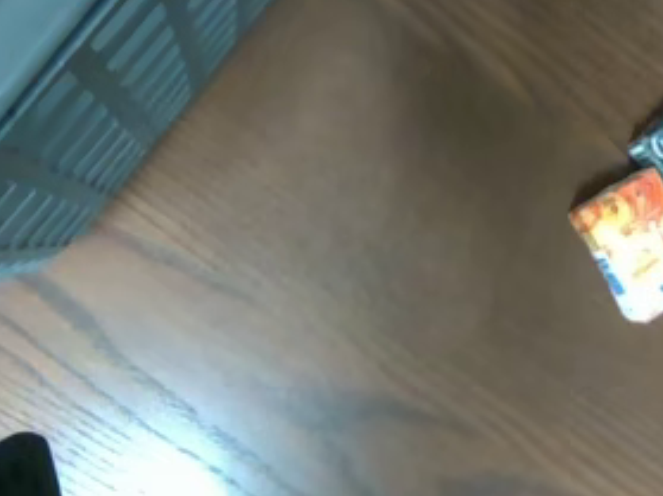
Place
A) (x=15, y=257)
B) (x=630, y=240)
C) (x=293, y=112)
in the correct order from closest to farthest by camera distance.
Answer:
(x=15, y=257)
(x=630, y=240)
(x=293, y=112)

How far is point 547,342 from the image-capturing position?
43.8 centimetres

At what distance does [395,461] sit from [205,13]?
0.258m

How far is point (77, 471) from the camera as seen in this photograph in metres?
0.425

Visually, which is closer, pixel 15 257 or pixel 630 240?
pixel 15 257

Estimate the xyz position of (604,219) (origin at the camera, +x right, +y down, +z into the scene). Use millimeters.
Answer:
(152, -16, 415)

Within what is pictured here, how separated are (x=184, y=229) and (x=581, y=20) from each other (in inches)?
10.44

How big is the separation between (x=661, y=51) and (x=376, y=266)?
0.729 ft

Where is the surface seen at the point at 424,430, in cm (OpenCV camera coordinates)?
(5.3, 10.2, 43.3)

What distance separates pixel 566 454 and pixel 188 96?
0.942 feet

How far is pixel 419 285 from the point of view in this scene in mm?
437

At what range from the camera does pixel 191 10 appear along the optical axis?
29.4 cm

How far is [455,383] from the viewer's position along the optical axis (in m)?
0.435

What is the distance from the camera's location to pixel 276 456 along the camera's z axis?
1.408ft

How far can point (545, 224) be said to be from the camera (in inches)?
17.39

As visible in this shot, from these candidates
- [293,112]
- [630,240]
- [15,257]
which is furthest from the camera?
[293,112]

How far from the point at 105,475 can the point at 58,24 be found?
0.981 ft

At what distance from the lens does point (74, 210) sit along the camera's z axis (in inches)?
14.55

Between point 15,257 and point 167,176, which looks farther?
point 167,176

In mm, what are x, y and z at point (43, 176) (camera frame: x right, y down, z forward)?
(-102, -26, 290)

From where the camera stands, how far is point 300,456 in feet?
1.410

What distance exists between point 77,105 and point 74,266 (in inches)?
7.39
